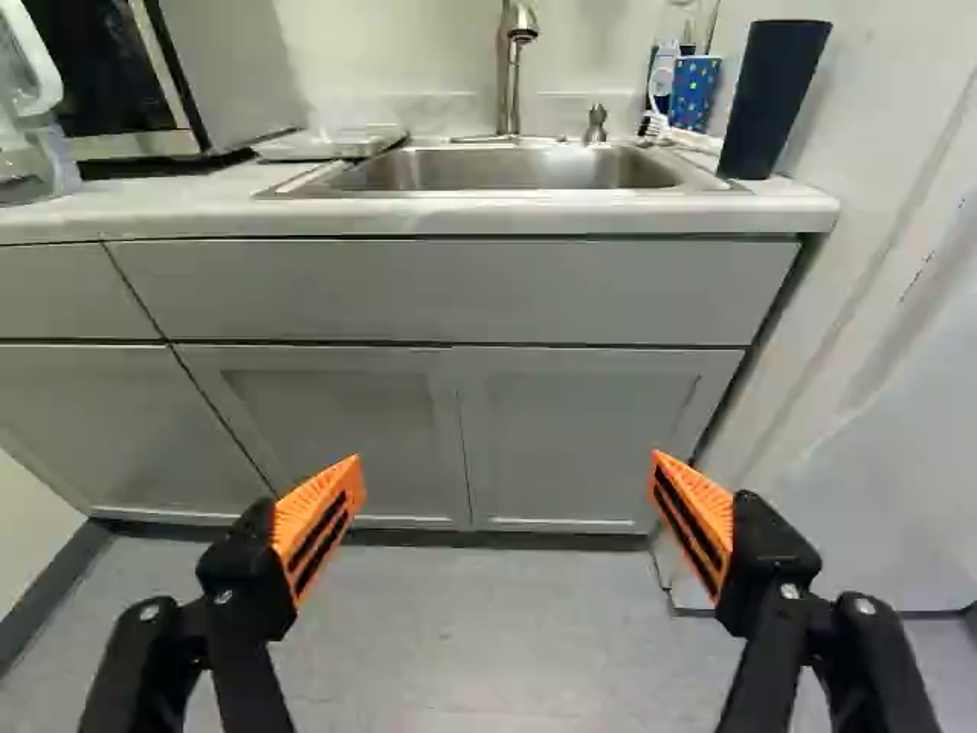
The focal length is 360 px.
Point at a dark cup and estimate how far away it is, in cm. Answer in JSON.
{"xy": [774, 101], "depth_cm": 44.3}
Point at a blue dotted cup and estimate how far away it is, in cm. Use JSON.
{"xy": [695, 92], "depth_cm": 69.6}
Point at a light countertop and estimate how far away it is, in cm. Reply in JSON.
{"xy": [139, 211], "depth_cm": 45.6}
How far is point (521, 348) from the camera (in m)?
0.562
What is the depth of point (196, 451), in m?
0.746
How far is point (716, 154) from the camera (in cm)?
64.2
